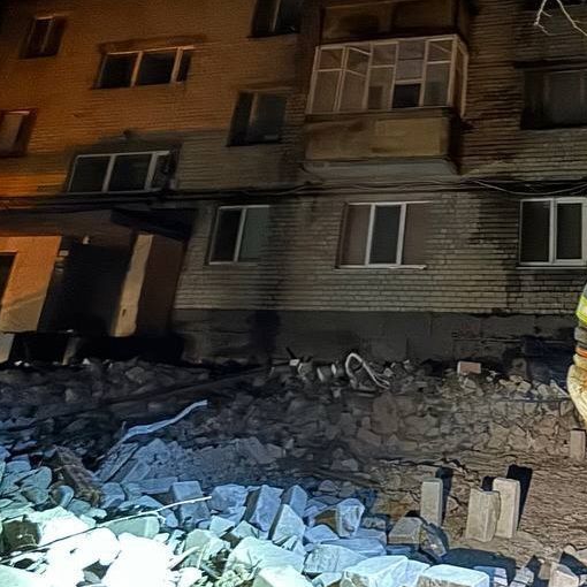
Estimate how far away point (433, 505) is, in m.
4.574
